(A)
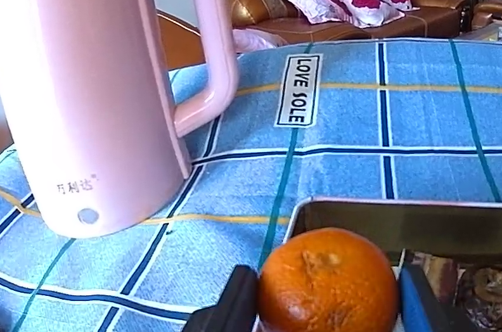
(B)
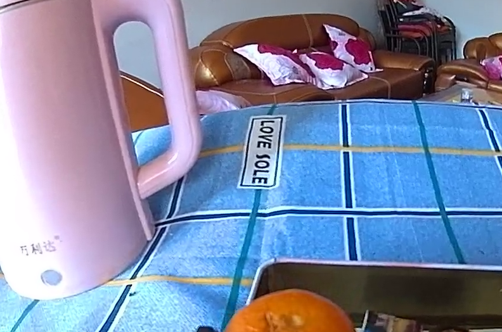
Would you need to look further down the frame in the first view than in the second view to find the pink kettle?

no

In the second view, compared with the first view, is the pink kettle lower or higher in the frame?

lower

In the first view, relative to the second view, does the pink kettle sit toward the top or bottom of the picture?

top

